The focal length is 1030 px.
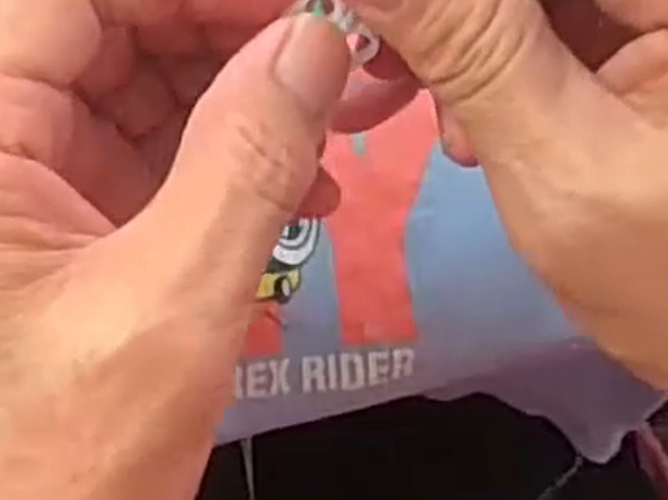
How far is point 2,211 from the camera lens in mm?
152

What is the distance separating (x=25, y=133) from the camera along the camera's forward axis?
15.9 cm

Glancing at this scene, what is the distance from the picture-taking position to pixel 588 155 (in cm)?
17.0

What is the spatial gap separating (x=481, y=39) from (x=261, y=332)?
10.5 centimetres

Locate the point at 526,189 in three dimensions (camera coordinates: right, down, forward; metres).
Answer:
(0.030, -0.010, 0.174)

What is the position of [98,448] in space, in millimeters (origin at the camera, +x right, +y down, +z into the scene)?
(-35, 29, 151)

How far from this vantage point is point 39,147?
0.161 m

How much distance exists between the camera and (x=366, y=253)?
0.859ft

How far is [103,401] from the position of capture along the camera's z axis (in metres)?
0.150

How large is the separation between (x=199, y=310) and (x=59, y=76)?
0.046m

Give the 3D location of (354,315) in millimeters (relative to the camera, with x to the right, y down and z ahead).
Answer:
(4, 15, 258)

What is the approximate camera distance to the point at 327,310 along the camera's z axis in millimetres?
258

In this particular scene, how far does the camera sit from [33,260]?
15.4 centimetres

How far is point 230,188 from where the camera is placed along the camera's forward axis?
0.163 meters
